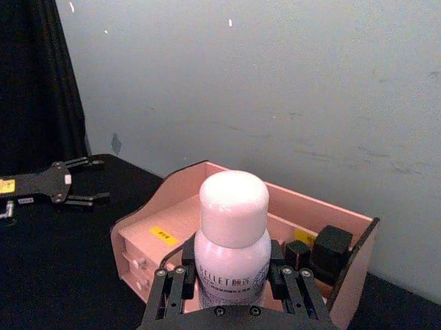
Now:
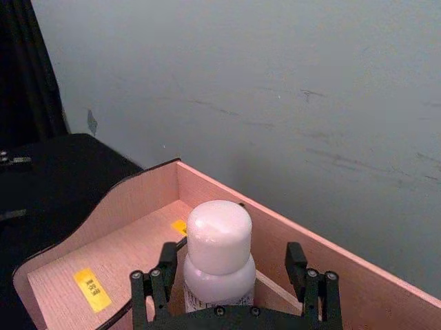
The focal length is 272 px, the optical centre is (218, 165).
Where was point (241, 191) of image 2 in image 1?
hidden
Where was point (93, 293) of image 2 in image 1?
[165, 238]
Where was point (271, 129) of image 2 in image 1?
[270, 139]
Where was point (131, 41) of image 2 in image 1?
[161, 80]
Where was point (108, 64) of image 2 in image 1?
[139, 97]
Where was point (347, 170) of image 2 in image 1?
[320, 162]
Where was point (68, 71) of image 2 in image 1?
[97, 103]
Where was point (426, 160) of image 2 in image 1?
[363, 150]
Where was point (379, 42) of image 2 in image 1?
[331, 84]
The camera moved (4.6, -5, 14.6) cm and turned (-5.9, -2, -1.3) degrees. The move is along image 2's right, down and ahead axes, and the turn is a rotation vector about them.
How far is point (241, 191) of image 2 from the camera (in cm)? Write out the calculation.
Match in image 1: hidden, so can't triangulate
Depth by eye ~ 40.1 cm
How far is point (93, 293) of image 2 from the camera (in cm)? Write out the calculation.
Match in image 1: (165, 238)
Lens distortion: small
Corrected for the turn = (165, 238) rotated by (5.9, 2, 1.3) degrees = (175, 207)
Disparity in y = 207 - 293 = -86 px
Pixels from centre = 207 - 165 = 42 px
Depth = (focal length * move down - pixels from centre * move ahead) / disparity = (272 * (-5) - 42 * 14.6) / (-86) = (-1360 - 613.2) / (-86) = -1973.2 / (-86) = 22.9 cm
